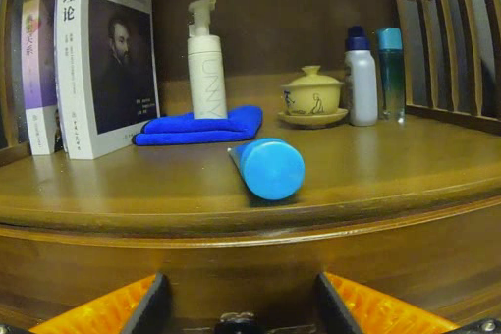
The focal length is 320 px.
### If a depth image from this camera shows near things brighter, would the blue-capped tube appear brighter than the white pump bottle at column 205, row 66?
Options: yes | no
yes

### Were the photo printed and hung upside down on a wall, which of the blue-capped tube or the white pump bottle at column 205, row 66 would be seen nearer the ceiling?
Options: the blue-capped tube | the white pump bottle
the blue-capped tube

